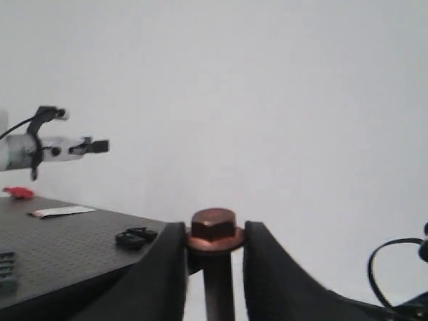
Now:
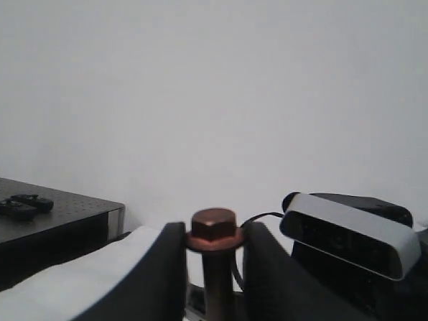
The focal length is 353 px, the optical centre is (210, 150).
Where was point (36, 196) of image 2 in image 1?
[145, 228]
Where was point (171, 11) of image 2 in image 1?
[242, 63]
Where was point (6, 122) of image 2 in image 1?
[122, 168]
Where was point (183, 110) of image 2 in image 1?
[258, 148]
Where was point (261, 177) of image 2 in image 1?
[336, 205]
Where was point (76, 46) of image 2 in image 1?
[169, 102]
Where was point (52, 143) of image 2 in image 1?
[156, 183]
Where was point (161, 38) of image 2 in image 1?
[234, 87]
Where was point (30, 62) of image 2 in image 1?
[136, 119]
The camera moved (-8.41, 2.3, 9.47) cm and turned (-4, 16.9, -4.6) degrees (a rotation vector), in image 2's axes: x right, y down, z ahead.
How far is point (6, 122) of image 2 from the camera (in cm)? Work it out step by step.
Match in image 1: (122, 168)
Lens distortion: small
Without the rotation = (122, 168) rotated by (4, -16.9, 4.6) degrees = (-1, 131)
Parallax in y = 131 - 122 = 9 px, too small to triangulate
Depth ≈ 106.1 cm
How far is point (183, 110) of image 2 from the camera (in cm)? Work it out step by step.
Match in image 1: (258, 148)
Lens distortion: small
Without the rotation = (258, 148) rotated by (4, -16.9, 4.6) degrees = (154, 123)
Parallax in x = 154 - 183 = -29 px
Pixels from centre = 154 - 210 = -56 px
Depth = (focal length * move right - pixels from centre * move ahead) / parallax = (353 * (-8.41) - (-56) * 9.47) / (-29) = (-2968.73 - (-530.32)) / (-29) = -2438.41 / (-29) = 84.1 cm
